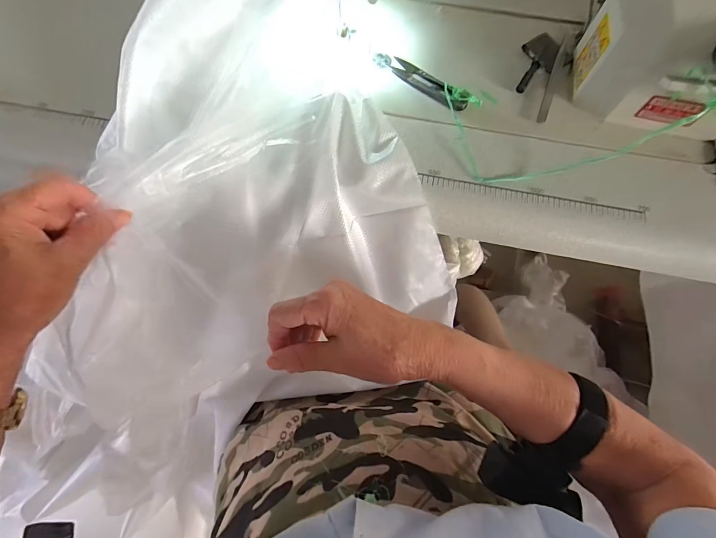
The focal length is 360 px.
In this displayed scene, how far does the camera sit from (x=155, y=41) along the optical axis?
29.0 cm

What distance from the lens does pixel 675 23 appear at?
282 mm

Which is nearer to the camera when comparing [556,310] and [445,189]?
[445,189]

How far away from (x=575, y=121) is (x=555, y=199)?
101mm

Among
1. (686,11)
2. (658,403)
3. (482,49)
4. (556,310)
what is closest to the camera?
(686,11)

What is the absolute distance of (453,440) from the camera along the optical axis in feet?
1.116

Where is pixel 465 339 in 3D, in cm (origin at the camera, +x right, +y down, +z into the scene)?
(7.9, 5.2, 26.8)

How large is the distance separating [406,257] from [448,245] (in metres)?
0.155

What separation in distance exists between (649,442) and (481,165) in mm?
256

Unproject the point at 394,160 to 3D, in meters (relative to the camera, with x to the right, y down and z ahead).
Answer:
(0.034, -0.099, 0.334)

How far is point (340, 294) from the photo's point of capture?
0.257 meters

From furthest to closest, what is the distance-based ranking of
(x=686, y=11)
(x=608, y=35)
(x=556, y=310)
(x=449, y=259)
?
(x=556, y=310), (x=449, y=259), (x=608, y=35), (x=686, y=11)

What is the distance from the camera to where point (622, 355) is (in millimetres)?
862

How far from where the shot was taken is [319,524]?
239 mm

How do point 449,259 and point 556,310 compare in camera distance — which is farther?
point 556,310

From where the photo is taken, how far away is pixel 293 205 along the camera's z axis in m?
0.347

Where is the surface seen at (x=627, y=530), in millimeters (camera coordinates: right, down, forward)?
(198, 192, 268)

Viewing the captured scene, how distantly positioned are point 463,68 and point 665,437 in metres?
0.379

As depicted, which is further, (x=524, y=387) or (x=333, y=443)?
(x=333, y=443)

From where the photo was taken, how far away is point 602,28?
34.7cm

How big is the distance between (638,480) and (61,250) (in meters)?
0.405

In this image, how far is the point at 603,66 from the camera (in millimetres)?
341
